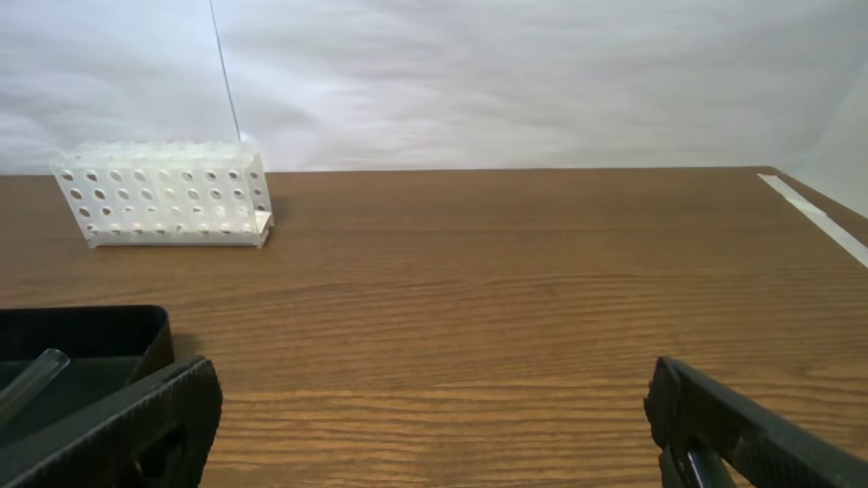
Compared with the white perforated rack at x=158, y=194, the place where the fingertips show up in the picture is lower.
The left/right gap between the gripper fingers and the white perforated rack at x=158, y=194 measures 287 millimetres left.
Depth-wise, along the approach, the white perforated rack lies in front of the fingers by 298 millimetres.
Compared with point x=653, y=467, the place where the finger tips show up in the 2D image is higher.
